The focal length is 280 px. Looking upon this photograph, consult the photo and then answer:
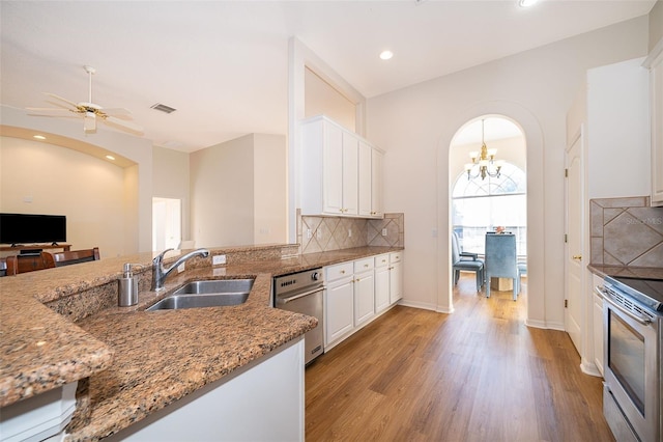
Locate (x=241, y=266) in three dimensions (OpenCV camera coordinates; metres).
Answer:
(-0.74, 0.37, 2.27)

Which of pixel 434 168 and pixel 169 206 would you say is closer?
pixel 434 168

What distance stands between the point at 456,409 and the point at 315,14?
3444mm

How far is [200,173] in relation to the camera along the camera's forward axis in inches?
288

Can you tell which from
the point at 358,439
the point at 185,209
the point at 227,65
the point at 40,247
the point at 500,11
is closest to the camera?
the point at 358,439

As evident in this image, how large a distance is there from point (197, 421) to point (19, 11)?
3976 millimetres

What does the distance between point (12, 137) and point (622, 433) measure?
8.35 m

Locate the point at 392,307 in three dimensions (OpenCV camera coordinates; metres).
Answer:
(0.84, 1.20, 3.82)

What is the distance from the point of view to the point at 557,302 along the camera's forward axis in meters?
2.99

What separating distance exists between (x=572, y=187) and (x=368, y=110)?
2.80 m

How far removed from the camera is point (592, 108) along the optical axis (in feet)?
6.88

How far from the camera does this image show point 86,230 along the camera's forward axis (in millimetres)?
5762

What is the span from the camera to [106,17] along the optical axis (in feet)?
8.63

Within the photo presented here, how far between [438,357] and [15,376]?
2691mm

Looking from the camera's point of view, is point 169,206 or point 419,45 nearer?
point 419,45

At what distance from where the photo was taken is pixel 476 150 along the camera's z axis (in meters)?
6.67

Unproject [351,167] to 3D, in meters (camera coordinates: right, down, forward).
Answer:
(0.25, -0.66, 3.39)

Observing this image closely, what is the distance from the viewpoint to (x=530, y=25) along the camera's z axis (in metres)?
2.80

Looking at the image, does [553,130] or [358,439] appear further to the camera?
[553,130]

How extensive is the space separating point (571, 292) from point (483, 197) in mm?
4413

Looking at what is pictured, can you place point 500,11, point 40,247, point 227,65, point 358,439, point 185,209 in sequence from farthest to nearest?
1. point 185,209
2. point 40,247
3. point 227,65
4. point 500,11
5. point 358,439

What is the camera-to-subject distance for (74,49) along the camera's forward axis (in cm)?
308

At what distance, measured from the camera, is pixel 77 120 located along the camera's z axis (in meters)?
5.11
